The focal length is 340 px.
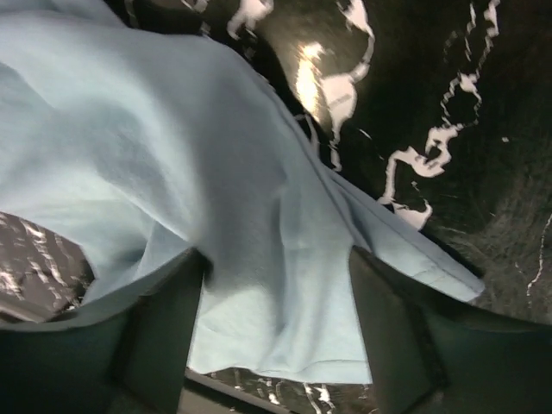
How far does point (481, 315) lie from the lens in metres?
0.076

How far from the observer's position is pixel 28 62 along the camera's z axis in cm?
13.2

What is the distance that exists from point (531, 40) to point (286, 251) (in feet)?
0.381

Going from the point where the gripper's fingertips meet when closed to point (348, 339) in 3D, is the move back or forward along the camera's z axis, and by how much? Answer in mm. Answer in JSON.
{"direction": "forward", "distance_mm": 41}

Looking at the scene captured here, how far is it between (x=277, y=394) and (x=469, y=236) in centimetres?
21.2

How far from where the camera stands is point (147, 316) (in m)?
0.086

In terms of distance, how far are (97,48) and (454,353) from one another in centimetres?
14.5

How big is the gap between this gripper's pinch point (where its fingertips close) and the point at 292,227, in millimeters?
14

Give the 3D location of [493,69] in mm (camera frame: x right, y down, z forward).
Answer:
(70, -46, 109)

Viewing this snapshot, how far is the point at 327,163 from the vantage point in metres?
0.152

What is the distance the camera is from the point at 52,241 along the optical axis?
310mm

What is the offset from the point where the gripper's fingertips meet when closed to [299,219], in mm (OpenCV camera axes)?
(11, -16, 0)

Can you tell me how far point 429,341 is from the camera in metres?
0.071

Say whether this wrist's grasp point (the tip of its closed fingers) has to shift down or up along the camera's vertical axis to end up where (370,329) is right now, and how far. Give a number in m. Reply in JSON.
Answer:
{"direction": "down", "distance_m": 0.022}

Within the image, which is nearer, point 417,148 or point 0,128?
point 417,148

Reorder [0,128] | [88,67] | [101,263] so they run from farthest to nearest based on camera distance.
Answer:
[101,263]
[0,128]
[88,67]

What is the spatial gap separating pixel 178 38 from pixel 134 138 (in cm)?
4.3

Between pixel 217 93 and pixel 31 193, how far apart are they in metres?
0.127

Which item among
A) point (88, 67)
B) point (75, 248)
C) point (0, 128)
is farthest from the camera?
point (75, 248)

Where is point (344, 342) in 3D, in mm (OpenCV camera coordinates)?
(37, 76, 193)

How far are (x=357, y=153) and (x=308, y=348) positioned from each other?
11.8 cm

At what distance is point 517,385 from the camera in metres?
0.050

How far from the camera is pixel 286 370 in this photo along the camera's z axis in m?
0.216

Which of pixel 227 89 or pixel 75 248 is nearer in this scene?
pixel 227 89

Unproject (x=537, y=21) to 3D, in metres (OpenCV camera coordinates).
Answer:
(0.077, -0.056, 0.099)

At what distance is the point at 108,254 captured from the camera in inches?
8.46

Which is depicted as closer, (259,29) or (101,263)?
(259,29)
